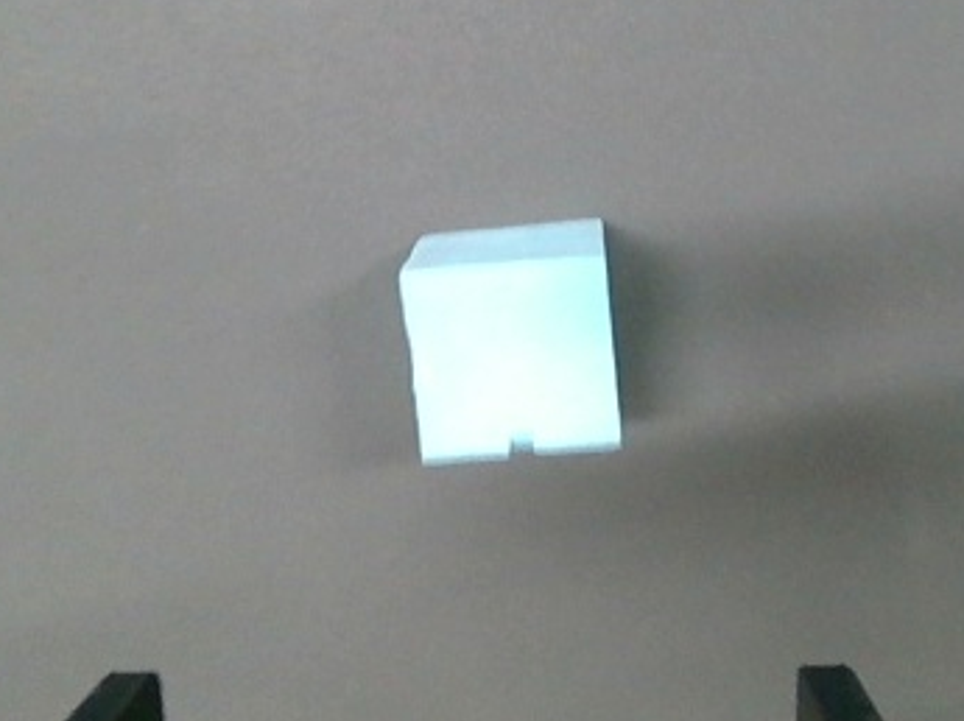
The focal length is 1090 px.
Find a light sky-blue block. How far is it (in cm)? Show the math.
Pixel: (504, 306)
Opposite edges: (411, 352), (609, 333)
Apparent size = √((609 − 411)² + (352 − 333)²) = 199 px
Actual size ≈ 5.8 cm
Distance from the camera = focal length × actual size / apparent size = 1090 × 5.8 / 199 = 31.8 cm
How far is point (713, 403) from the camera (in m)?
0.376
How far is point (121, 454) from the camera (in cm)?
38.4
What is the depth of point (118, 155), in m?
0.358
